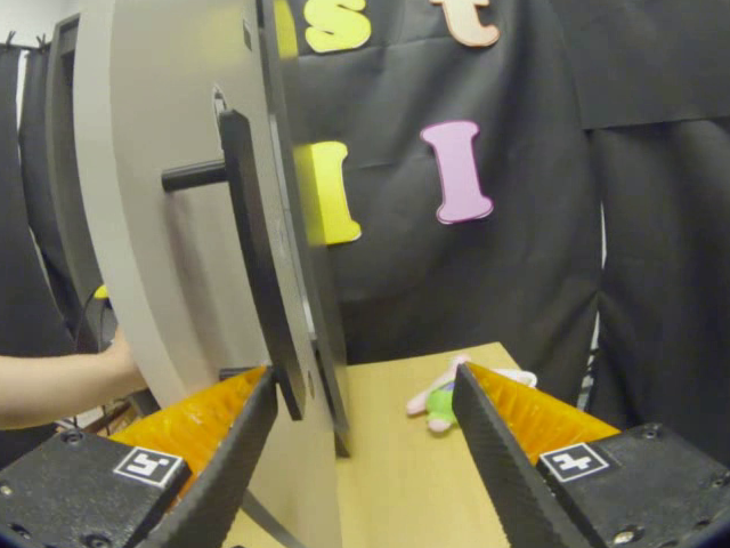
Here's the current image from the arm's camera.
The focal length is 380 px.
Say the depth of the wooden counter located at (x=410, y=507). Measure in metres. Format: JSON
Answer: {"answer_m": 0.463}
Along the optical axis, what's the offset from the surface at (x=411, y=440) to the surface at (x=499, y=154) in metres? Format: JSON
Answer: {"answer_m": 0.259}
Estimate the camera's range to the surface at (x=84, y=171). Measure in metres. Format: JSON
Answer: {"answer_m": 0.084}
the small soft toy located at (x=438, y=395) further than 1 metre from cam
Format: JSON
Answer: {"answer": false}
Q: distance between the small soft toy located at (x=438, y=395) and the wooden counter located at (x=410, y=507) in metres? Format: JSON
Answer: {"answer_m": 0.279}
